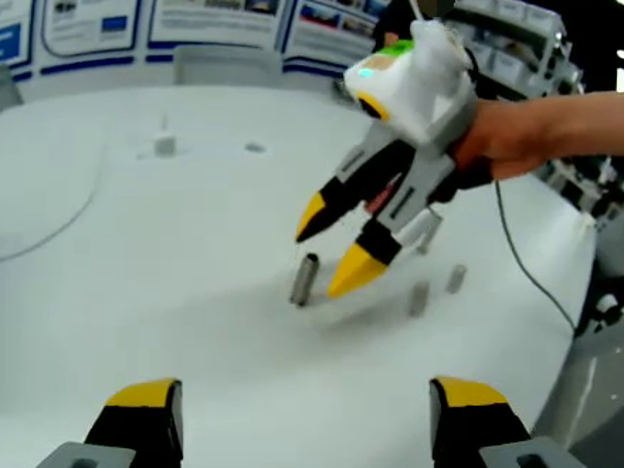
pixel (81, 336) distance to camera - 18.0cm.
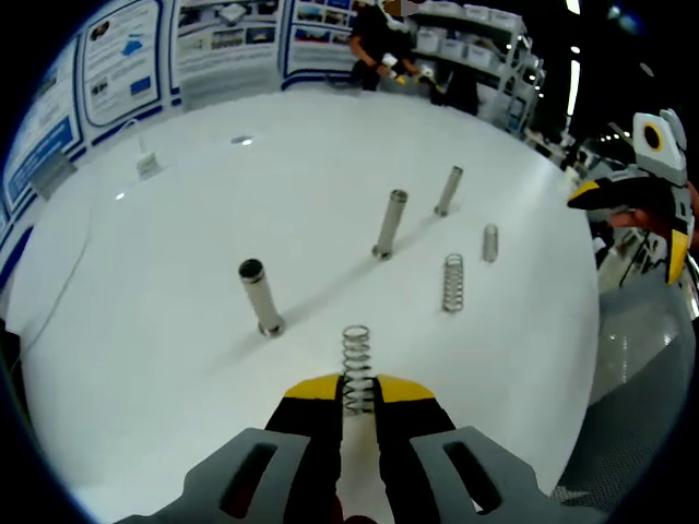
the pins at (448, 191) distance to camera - 21.7cm.
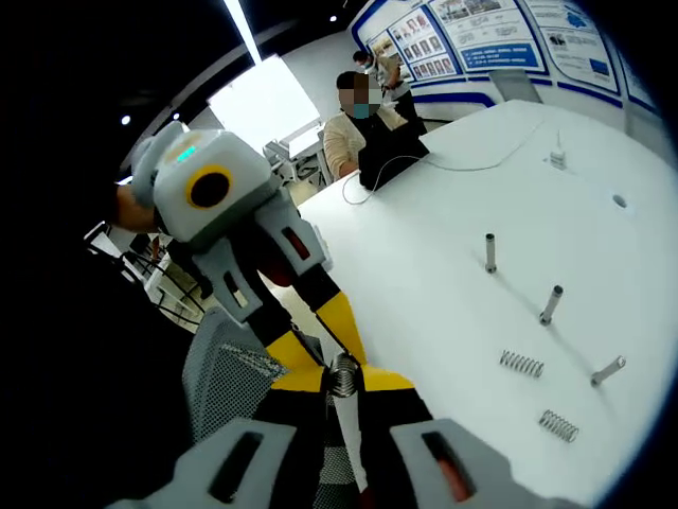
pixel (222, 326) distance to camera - 23.2cm.
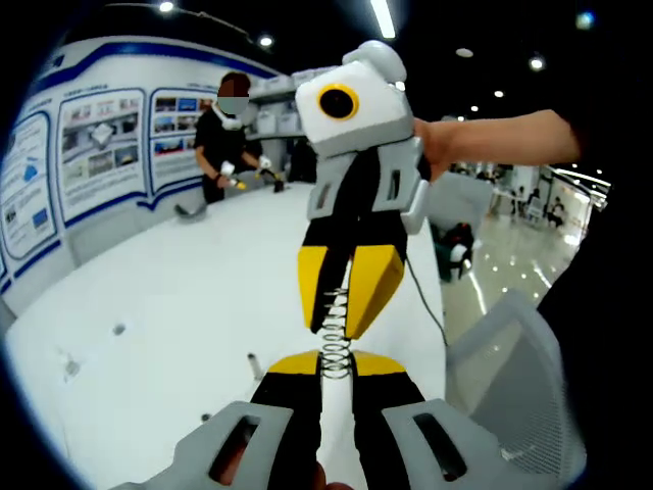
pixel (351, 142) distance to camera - 14.1cm.
